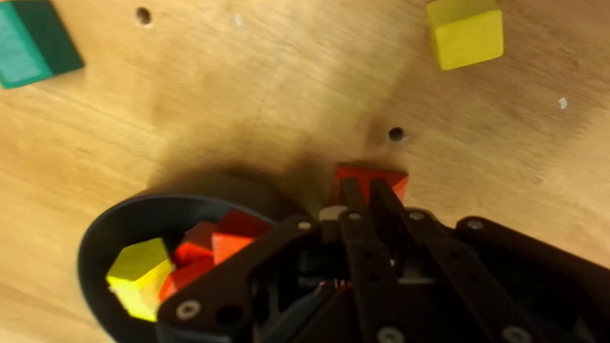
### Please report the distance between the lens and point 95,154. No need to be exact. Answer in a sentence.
Relative to the camera, point 95,154 sits at a depth of 0.25 m.

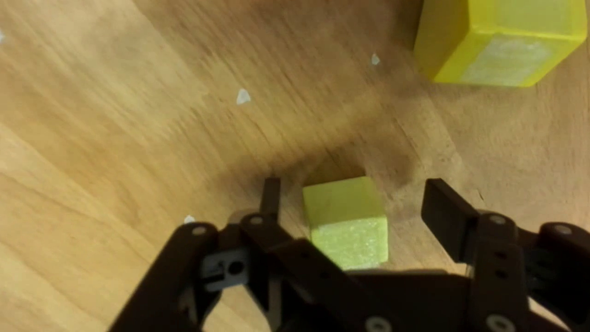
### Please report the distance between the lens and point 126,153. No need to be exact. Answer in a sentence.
Relative to the camera, point 126,153 sits at a depth of 0.15 m.

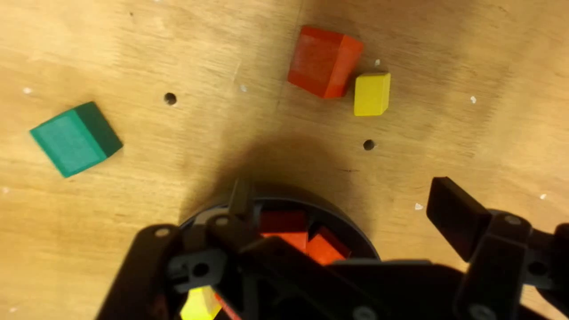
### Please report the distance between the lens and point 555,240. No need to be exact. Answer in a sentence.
Relative to the camera, point 555,240 sits at a depth of 0.11 m.

